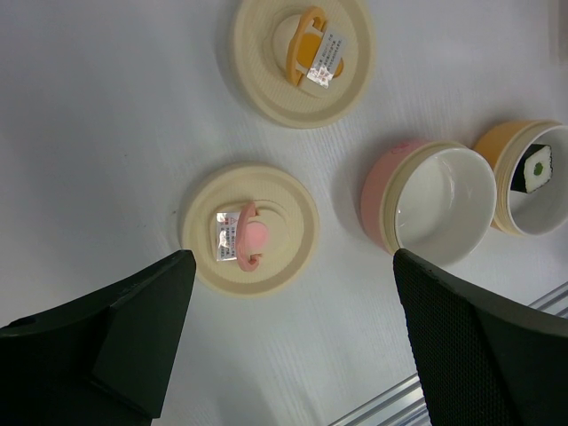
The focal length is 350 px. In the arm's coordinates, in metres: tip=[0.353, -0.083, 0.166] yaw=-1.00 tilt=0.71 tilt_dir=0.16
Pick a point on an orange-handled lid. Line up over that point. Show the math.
Orange-handled lid: pixel (302, 58)
Where the gripper would land: (236, 201)
Gap right in the picture ≈ 0.052 m
Gap up in the picture ≈ 0.107 m
Picture right, in the arm's axes = (cos(yaw), sin(yaw)) = (cos(-1.00), sin(-1.00)) = (0.540, -0.841)
Picture up, in the arm's axes = (-sin(yaw), cos(yaw)) = (0.841, 0.540)
Move = gap right × picture right + gap up × picture up = 0.052 × (0.540, -0.841) + 0.107 × (0.841, 0.540) = (0.118, 0.014) m
New position = tip + move = (0.353, -0.083) + (0.118, 0.014) = (0.471, -0.069) m
Length of the move = √(0.118² + 0.014²) = 0.119 m
Already lined up (within 0.02 m)? 0.119 ≥ 0.02, so no
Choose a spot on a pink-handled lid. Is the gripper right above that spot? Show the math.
Pink-handled lid: pixel (251, 232)
Where the gripper would land: (236, 201)
Gap right in the picture ≈ 0.011 m
Gap up in the picture ≈ -0.026 m
Picture right, in the arm's axes = (cos(yaw), sin(yaw)) = (cos(-1.00), sin(-1.00)) = (0.540, -0.841)
Picture up, in the arm's axes = (-sin(yaw), cos(yaw)) = (0.841, 0.540)
Move = gap right × picture right + gap up × picture up = 0.011 × (0.540, -0.841) + (-0.026) × (0.841, 0.540) = (-0.016, -0.023) m
New position = tip + move = (0.353, -0.083) + (-0.016, -0.023) = (0.337, -0.106) m
Length of the move = √((-0.016)² + (-0.023)²) = 0.028 m
Lined up (within 0.02 m)? 0.028 ≥ 0.02, so no
